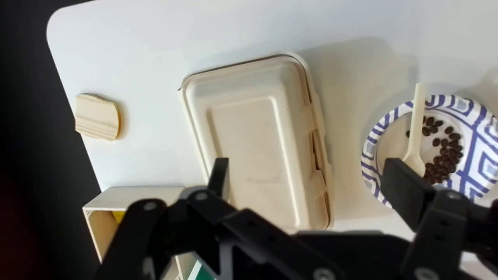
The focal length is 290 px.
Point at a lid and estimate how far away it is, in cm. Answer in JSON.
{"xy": [255, 119], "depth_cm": 31.0}
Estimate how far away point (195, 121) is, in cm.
32.8
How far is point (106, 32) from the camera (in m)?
0.383
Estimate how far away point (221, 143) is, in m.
0.327
